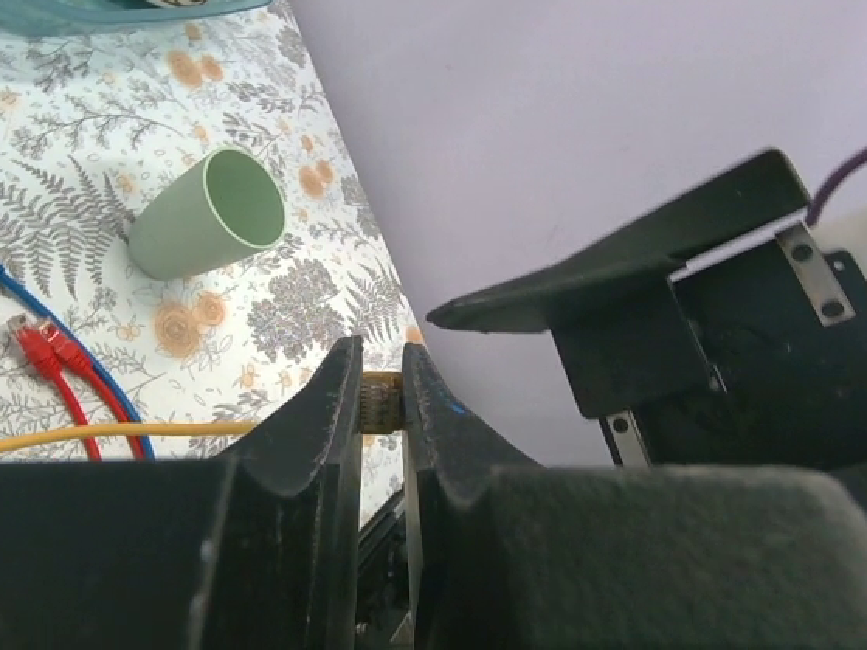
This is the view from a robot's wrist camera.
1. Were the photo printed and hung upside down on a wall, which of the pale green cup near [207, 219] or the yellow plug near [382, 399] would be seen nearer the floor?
the pale green cup
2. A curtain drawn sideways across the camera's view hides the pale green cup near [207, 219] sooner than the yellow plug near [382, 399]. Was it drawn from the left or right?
left
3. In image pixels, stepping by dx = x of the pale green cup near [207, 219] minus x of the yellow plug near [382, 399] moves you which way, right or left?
left
